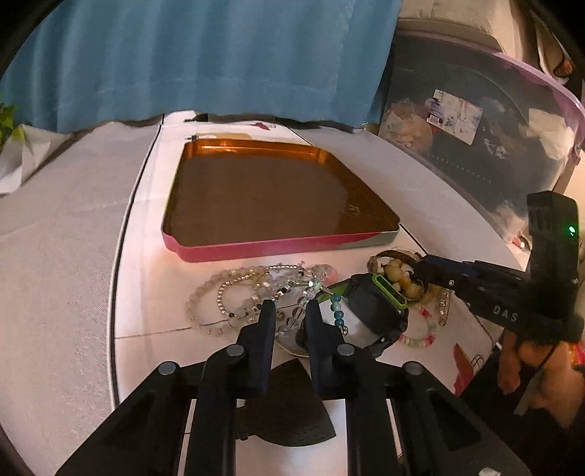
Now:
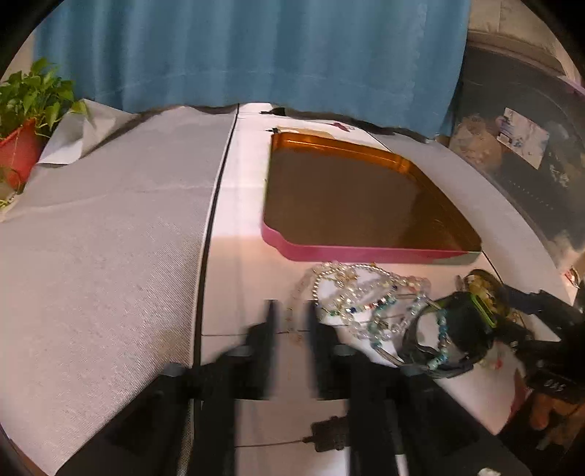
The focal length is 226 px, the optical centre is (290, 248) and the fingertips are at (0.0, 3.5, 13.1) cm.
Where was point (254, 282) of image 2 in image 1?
[156, 286]
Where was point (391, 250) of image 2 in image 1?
[294, 241]
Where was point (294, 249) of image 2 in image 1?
[189, 252]
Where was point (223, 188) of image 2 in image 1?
[136, 202]
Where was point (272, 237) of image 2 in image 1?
[171, 243]
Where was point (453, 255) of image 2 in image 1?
[365, 237]
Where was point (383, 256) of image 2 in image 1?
[286, 248]
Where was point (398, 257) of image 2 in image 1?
[303, 246]
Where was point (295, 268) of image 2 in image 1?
[192, 270]
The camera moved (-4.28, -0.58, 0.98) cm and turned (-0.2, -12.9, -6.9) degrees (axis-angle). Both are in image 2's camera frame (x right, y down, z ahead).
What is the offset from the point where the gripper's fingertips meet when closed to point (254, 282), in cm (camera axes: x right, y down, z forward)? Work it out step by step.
Same point in image 1: (156, 286)
Lens distortion: too large to triangulate
Depth by eye ≈ 15.5 cm
Right of the camera = (x − centre x) × depth / focal length = (254 − 290) × 15.5 / 226 = -2.5 cm
Down from the camera = (y − centre y) × depth / focal length = (282 − 248) × 15.5 / 226 = 2.3 cm
Offset = (right, down, depth) − fingertips = (-2.5, 2.3, 15.5) − (0.0, 3.5, 13.1) = (-2.5, -1.2, 2.4) cm
Between the fingers? no
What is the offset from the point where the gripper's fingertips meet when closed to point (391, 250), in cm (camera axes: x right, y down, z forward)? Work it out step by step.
Same point in image 1: (294, 241)
Lens distortion: too large to triangulate
Depth by eye ≈ 17.0 cm
Right of the camera ≈ 8.1 cm
Down from the camera ≈ 0.2 cm
Offset = (right, down, depth) − fingertips = (8.1, 0.2, 17.0) − (0.0, 3.5, 13.1) = (8.1, -3.3, 3.9) cm
Between the fingers? no
